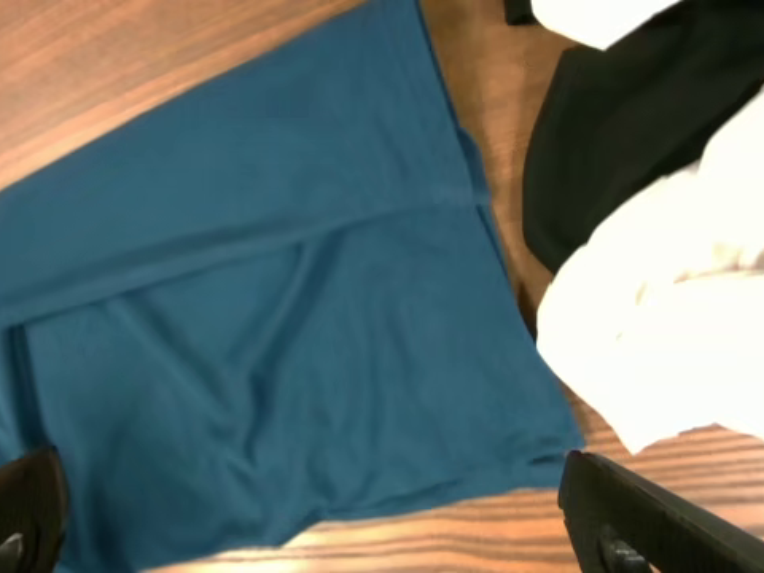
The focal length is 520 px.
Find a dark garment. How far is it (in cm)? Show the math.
Location: (642, 97)
Edge pixels: (611, 46), (698, 156)
Size in the image = √((698 - 611)² + (156 - 46)²) = 140 px
Physical size ≈ 7.3 cm
Distance = focal length × physical size / size in the image = 520 × 7.3 / 140 = 27.1 cm
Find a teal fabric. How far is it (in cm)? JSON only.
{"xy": [214, 311], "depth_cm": 40.8}
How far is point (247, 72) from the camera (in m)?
0.367
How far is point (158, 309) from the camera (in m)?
0.425
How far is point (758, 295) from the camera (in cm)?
23.6
